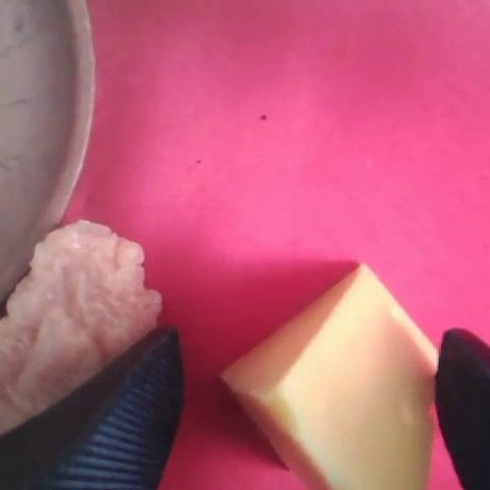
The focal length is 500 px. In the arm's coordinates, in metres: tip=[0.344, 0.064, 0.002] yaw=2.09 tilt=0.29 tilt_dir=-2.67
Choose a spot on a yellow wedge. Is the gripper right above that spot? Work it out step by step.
Yellow wedge: pixel (340, 393)
Spot straight below the gripper: (313, 366)
Gap right in the picture ~ 0.004 m
Gap up in the picture ~ 0.001 m
Picture right, in the arm's axes = (cos(yaw), sin(yaw)) = (cos(2.09), sin(2.09)) = (-0.496, 0.868)
Picture up, in the arm's axes = (-sin(yaw), cos(yaw)) = (-0.868, -0.496)
Move = gap right * picture right + gap up * picture up = 0.004 * (-0.496, 0.868) + 0.001 * (-0.868, -0.496) = (-0.003, 0.003) m
New position = tip + move = (0.344, 0.064) + (-0.003, 0.003) = (0.341, 0.067) m
Length of the move = sqrt((-0.003)**2 + 0.003**2) = 0.004 m
Lined up (within 0.02 m)? 0.004 < 0.02, so yes
